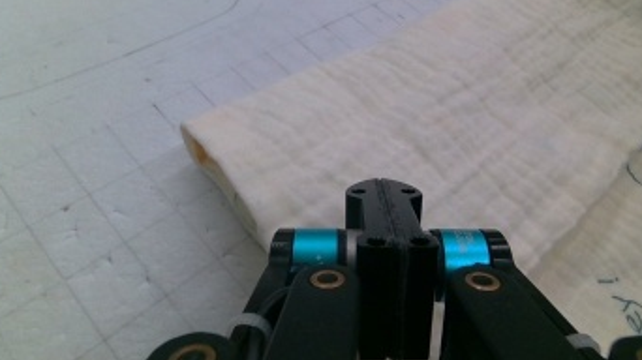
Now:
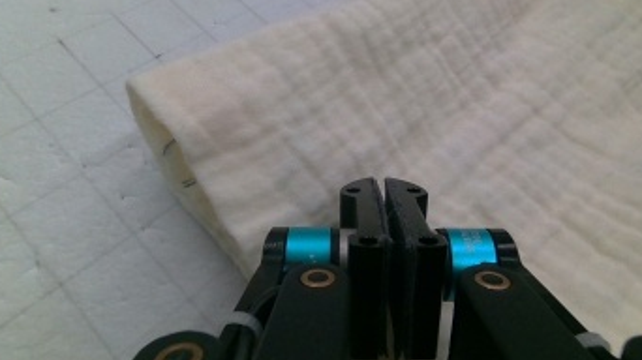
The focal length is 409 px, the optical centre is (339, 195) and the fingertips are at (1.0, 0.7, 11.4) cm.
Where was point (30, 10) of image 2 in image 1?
[131, 80]
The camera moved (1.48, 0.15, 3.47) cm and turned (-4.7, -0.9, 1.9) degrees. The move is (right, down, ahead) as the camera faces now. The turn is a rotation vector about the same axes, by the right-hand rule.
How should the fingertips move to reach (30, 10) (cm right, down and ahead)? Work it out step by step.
Same point in image 1: (131, 80)
Lens distortion: small
With the camera's turn undone = (131, 80) rotated by (4.7, 0.9, -1.9) degrees = (129, 51)
Parallax in x = 129 - 30 = 99 px
Pixels from centre = 129 - 339 = -210 px
Depth = (focal length * move right - pixels from centre * move ahead) / parallax = (409 * 1.48 - (-210) * 3.47) / 99 = (605.32 - (-728.7)) / 99 = 1334.02 / 99 = 13.5 cm
Right of the camera = (x - centre x) * depth / focal length = (30 - 339) * 13.5 / 409 = -10.2 cm
Down from the camera = (y - centre y) * depth / focal length = (10 - 195) * 13.5 / 409 = -6.1 cm
From the fingertips = (right, down, depth) - fingertips = (-10.2, -6.1, 13.5) - (1.0, 0.7, 11.4) = (-11.2, -6.8, 2.1) cm
If I closed now, would that point be between the fingertips? no
